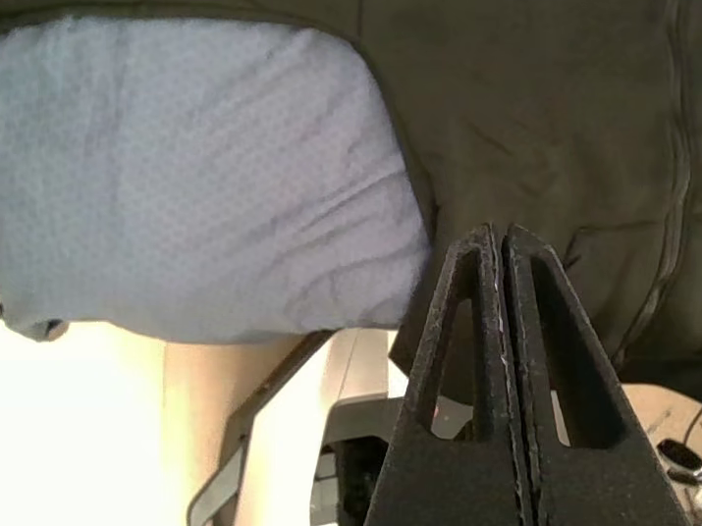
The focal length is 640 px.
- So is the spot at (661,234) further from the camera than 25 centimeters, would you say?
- yep
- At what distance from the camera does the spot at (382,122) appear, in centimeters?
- 44.0 centimeters
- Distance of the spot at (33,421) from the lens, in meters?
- 0.994 meters
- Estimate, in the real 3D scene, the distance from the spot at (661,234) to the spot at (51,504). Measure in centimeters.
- 92.3 centimeters
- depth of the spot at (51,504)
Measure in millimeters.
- 988 millimeters
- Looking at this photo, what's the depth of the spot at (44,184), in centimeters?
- 41.8 centimeters
